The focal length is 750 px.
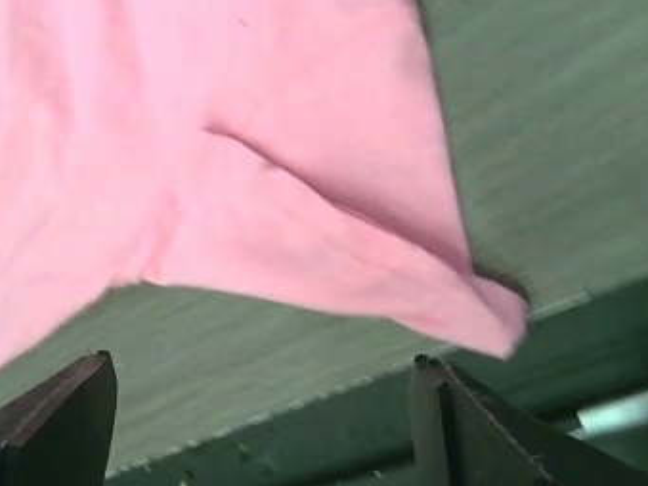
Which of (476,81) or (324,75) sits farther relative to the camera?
(324,75)

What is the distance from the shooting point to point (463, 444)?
0.12 meters

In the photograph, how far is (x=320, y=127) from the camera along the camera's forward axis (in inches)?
13.44

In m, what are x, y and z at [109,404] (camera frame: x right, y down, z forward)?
(-0.042, 0.031, 0.142)

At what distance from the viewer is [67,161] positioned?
415 mm

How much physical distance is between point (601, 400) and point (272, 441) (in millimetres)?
170

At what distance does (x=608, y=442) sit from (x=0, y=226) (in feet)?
1.18

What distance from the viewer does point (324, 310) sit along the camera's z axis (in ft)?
1.17

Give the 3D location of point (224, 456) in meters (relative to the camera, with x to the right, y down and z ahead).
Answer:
(-0.056, 0.121, 0.415)

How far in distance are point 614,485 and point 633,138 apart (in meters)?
0.22

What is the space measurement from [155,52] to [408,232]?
0.525 ft

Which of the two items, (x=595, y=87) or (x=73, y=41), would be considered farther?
(x=73, y=41)

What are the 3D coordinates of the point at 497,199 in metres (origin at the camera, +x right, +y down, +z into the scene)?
(0.070, -0.017, 0.309)

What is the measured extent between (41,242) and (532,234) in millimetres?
283

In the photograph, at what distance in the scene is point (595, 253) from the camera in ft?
0.96

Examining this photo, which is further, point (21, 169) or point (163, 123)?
point (21, 169)

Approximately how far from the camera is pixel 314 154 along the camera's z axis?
345mm

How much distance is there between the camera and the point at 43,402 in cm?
11.0

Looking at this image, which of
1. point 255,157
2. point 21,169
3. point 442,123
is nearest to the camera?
point 442,123

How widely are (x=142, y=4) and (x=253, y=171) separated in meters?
0.10

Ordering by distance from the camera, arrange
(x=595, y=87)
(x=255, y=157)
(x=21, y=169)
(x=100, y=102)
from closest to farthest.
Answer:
(x=595, y=87)
(x=255, y=157)
(x=100, y=102)
(x=21, y=169)

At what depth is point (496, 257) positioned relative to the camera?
0.31 m

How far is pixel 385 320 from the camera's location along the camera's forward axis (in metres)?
0.34
